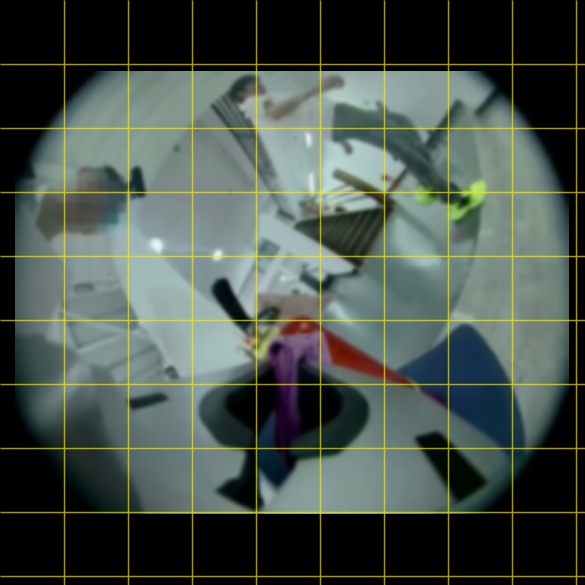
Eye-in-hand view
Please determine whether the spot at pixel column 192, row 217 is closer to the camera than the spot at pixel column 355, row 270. no
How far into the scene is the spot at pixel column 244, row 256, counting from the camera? Estimated at 6.09 m.
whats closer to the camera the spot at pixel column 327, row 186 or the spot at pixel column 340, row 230 Should be the spot at pixel column 340, row 230.
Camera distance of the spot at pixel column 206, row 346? 0.39 m or so.
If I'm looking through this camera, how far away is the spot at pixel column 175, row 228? Roughly 3.27 m.
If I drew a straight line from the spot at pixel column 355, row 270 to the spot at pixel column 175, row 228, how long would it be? That's roughly 5.37 m.
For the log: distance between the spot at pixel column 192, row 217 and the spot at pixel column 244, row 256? 2.90 m or so.
